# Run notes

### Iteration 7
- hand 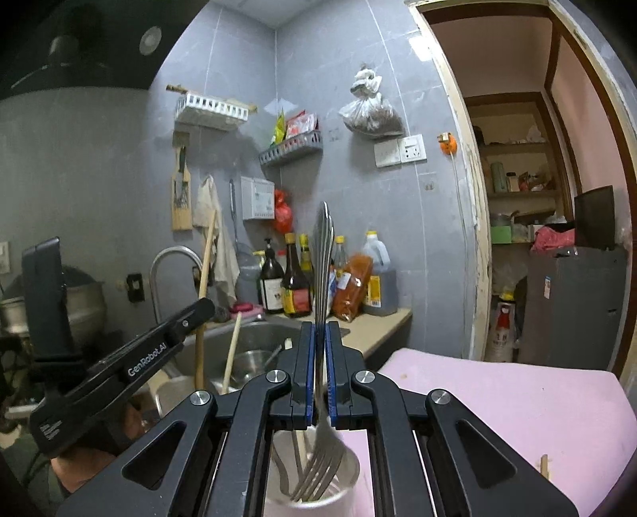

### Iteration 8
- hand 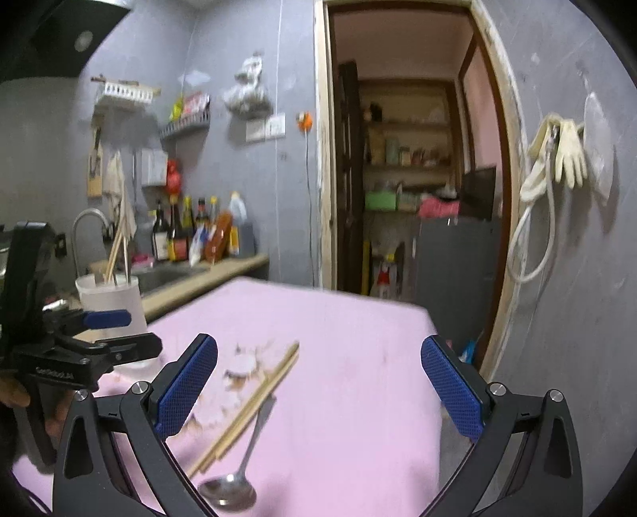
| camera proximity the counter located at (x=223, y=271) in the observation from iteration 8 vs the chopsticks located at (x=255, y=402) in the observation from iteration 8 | chopsticks |

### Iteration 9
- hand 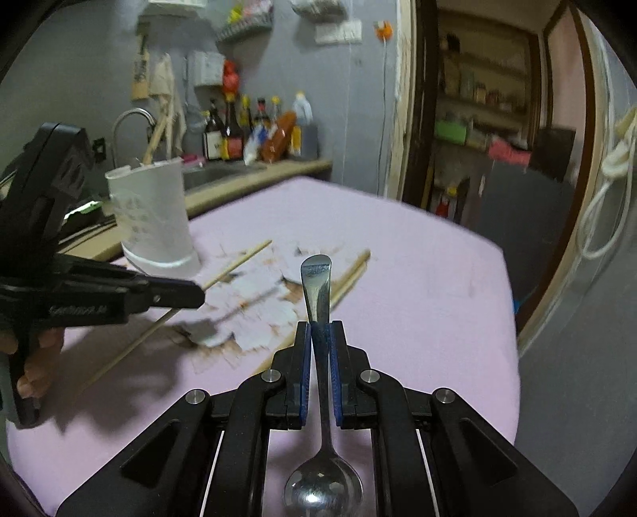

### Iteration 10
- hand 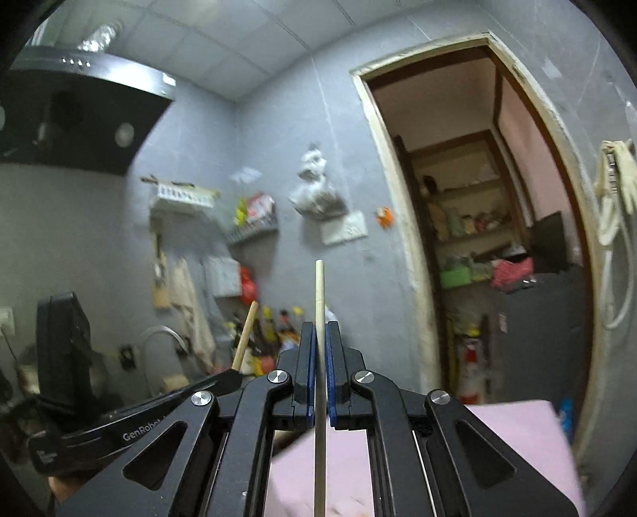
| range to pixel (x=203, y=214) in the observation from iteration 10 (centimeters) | 101.8 |
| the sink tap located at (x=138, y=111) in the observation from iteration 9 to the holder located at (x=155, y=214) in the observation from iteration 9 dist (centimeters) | 57.5 |
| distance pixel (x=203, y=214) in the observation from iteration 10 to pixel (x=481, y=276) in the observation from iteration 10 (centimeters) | 191.5 |
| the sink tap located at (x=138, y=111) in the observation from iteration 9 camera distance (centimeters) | 45.3 |
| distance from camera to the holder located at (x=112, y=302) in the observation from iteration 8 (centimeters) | 22.3 |
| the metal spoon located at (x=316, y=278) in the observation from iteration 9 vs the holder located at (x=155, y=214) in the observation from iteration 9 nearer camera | metal spoon |
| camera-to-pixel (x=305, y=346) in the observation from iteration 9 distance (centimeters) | 9.9 |
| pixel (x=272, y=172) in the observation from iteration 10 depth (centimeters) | 109.9 |
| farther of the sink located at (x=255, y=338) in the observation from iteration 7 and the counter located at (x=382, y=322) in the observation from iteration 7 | sink |
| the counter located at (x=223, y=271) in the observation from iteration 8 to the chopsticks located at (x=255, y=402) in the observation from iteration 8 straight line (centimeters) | 58.4 |
